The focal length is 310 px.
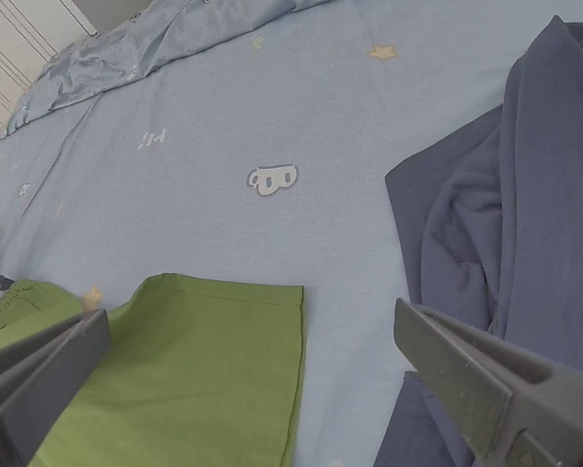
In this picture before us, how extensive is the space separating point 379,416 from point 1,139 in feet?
4.883

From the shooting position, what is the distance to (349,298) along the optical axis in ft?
0.718

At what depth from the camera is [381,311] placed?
8.17 inches

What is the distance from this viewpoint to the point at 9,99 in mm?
1351

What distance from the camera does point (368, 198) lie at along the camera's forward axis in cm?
24.7

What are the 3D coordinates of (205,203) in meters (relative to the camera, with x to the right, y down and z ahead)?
(-0.088, -0.029, 0.306)

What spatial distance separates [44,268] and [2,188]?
0.485m

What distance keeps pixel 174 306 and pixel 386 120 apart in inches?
9.87

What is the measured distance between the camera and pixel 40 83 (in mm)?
718

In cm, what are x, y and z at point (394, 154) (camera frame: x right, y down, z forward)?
(8.9, -6.4, 25.4)

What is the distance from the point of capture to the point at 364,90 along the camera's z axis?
0.975 ft

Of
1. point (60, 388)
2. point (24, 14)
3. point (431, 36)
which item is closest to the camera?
point (60, 388)

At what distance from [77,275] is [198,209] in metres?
0.186

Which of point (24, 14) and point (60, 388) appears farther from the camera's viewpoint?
point (24, 14)

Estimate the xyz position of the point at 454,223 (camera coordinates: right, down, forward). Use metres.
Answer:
(0.111, -0.003, 0.202)

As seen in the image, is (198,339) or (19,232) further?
(19,232)

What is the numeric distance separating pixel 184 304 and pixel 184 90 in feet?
1.148

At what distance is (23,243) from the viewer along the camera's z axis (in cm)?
41.1

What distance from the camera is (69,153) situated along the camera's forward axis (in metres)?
0.496

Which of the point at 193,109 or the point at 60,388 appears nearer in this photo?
the point at 60,388

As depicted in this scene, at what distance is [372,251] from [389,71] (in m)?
0.199

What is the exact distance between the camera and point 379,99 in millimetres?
285

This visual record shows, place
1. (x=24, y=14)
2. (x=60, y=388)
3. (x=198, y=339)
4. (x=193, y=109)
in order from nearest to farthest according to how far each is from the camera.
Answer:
(x=60, y=388)
(x=198, y=339)
(x=193, y=109)
(x=24, y=14)
